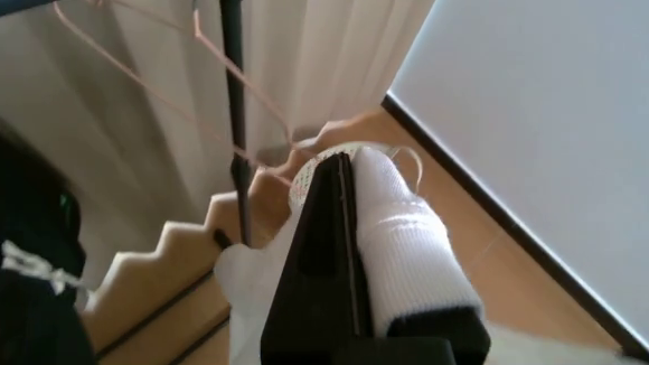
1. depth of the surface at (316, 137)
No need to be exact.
Maybe 158 centimetres.
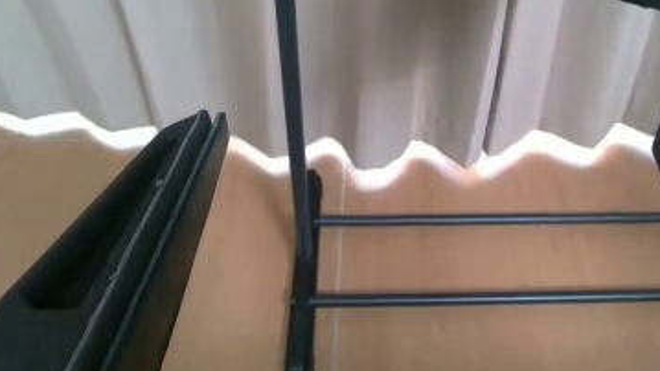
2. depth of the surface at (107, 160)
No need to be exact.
Maybe 122 centimetres.
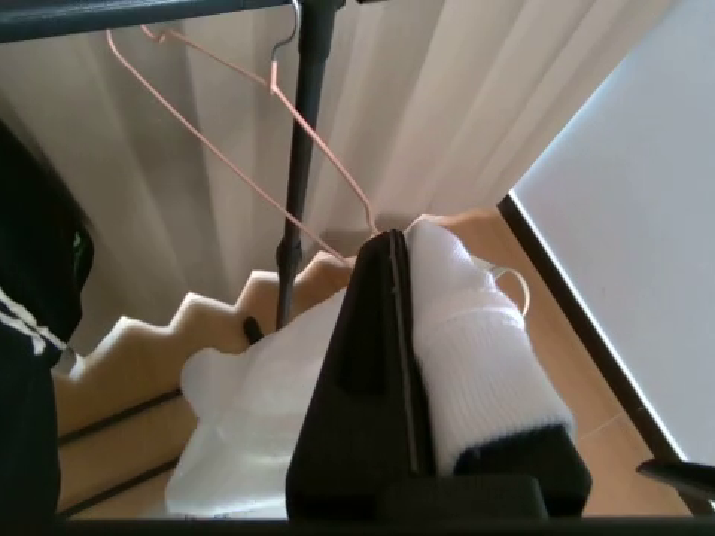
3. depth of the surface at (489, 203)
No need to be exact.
Maybe 171 centimetres.
